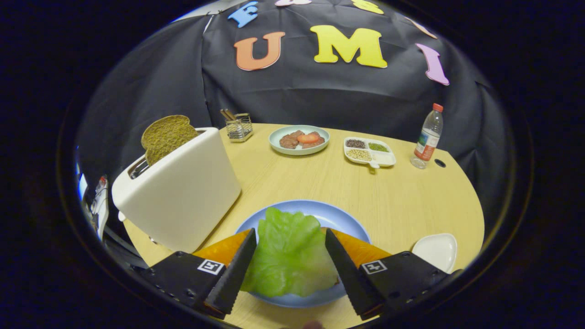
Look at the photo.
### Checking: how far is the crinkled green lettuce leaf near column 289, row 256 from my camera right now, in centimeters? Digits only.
12.1

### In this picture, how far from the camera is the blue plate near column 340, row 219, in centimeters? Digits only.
21.4

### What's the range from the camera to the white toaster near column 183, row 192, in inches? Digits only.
6.0

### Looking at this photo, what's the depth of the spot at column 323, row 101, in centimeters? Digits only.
64.0

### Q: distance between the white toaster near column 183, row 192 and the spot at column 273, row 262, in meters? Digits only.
0.152

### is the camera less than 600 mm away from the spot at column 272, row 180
Yes

